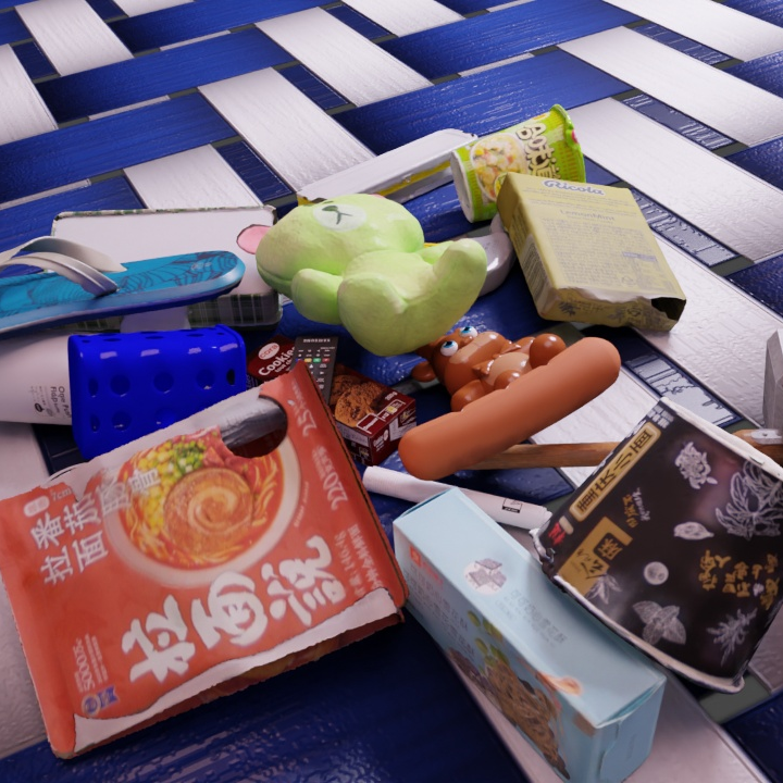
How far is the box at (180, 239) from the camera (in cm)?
87.8
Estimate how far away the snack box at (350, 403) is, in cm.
76.5
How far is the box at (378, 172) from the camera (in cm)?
102.4
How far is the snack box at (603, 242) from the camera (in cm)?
85.3
